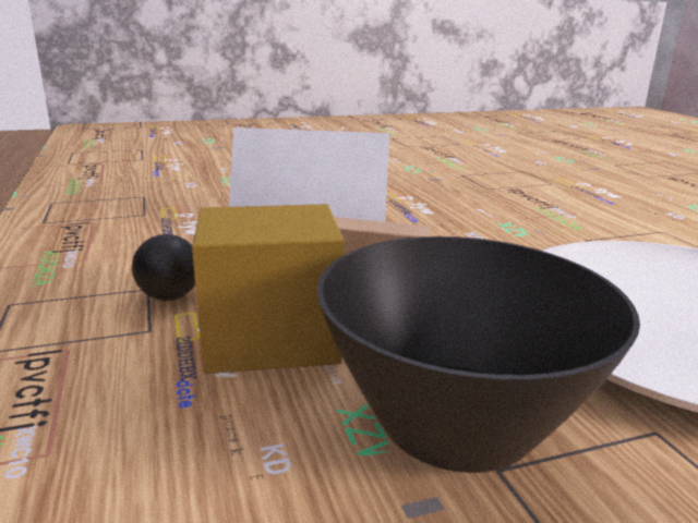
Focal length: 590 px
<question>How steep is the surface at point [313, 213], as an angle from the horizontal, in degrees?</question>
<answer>0</answer>
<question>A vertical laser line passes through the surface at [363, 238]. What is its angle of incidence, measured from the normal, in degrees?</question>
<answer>90</answer>
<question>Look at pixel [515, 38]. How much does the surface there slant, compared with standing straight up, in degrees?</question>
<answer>0</answer>
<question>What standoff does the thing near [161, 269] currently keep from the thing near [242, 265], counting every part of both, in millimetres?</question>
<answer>23</answer>
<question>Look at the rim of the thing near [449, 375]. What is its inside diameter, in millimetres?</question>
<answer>127</answer>
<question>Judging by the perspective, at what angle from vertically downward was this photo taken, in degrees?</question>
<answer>67</answer>
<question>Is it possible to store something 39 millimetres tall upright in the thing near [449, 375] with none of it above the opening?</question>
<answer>Yes</answer>
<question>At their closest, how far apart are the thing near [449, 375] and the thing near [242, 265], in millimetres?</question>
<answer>4</answer>
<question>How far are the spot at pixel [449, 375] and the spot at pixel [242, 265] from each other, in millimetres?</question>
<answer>130</answer>
